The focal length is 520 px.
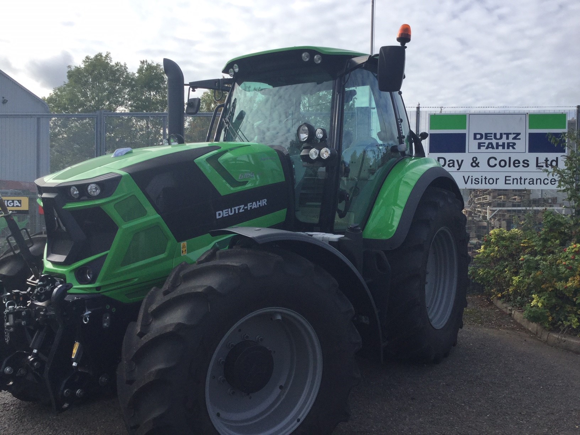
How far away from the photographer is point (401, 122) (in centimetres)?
477

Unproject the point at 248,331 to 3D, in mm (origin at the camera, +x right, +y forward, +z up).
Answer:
(-222, 2799, -618)

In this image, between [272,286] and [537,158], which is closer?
[272,286]

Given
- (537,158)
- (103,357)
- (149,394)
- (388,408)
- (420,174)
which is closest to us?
(149,394)

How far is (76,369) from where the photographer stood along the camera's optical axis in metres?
2.63

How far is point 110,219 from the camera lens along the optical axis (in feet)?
9.21

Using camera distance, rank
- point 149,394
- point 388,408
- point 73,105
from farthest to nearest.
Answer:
point 73,105
point 388,408
point 149,394

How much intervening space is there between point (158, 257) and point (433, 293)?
2842mm

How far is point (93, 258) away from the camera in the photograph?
2779mm

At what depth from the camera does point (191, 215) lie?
3.08 m

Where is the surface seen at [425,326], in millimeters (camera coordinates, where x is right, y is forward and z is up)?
(1070, 4082, -859)

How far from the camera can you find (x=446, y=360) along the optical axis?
4.52 metres

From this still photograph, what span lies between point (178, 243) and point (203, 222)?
0.69 feet

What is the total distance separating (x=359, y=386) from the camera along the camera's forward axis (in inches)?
152

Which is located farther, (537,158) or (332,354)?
(537,158)

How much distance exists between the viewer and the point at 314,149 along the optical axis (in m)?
3.56

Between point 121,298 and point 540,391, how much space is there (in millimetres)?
3104

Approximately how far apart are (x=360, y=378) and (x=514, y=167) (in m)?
7.27

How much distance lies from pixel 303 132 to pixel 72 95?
36.5 metres

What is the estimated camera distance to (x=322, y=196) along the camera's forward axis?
3.80 metres

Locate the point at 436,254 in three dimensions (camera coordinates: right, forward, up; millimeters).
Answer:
(1369, 4832, -344)

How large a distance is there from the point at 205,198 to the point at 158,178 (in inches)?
12.6

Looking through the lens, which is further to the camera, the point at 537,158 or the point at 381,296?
the point at 537,158
